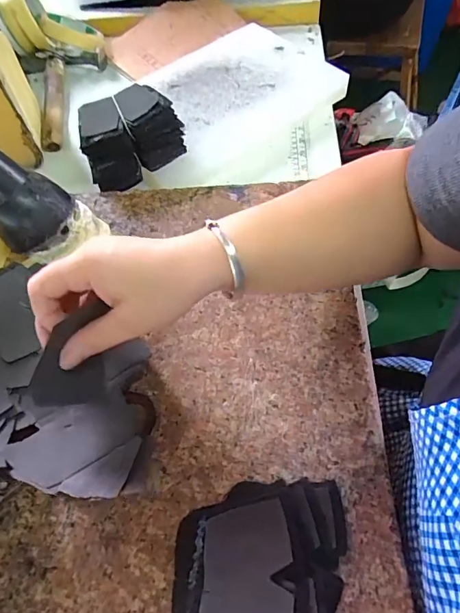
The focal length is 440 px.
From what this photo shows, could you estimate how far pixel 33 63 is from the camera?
0.66 metres

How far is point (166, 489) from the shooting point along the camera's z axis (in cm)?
32.8

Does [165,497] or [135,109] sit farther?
[135,109]

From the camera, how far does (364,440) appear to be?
33.6 cm

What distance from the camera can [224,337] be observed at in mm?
389

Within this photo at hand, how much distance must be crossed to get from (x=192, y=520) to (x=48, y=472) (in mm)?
101

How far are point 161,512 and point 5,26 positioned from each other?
0.68 metres

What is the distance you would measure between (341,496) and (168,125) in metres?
0.39

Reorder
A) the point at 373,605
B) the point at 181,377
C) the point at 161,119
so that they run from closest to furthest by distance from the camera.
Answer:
the point at 373,605 < the point at 181,377 < the point at 161,119

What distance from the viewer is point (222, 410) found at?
13.98 inches

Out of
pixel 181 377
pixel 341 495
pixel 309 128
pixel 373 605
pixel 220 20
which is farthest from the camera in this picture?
pixel 220 20

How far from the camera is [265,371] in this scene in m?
0.37

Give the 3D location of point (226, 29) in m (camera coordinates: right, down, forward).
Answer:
(-0.005, -0.423, 0.672)

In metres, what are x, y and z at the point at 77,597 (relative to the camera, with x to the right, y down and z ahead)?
(-0.102, 0.196, 0.295)

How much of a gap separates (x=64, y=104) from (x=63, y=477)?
52.0 centimetres

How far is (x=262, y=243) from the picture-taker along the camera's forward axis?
0.30 metres

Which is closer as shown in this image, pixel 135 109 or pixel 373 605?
pixel 373 605

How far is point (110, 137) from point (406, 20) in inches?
39.75

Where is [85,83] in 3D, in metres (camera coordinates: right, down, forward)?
(-0.211, -0.325, 0.642)

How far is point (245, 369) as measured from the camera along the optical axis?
1.220ft

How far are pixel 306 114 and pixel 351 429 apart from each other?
0.42 metres

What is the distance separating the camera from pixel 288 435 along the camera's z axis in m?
0.34

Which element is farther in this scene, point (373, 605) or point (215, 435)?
point (215, 435)
